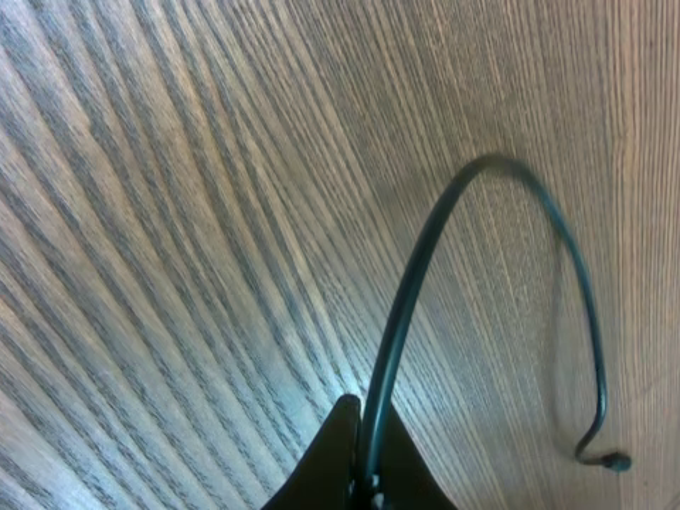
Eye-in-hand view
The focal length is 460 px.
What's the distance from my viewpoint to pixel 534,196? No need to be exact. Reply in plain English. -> Estimated at 0.16 metres.
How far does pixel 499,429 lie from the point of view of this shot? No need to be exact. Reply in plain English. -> The camera is 0.20 metres from pixel 499,429.
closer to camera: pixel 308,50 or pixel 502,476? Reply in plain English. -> The closer one is pixel 308,50.
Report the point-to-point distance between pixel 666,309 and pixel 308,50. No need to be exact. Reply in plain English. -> 0.22 metres
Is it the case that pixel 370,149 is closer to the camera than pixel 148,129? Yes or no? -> No.
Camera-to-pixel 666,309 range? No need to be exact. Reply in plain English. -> About 0.22 metres.
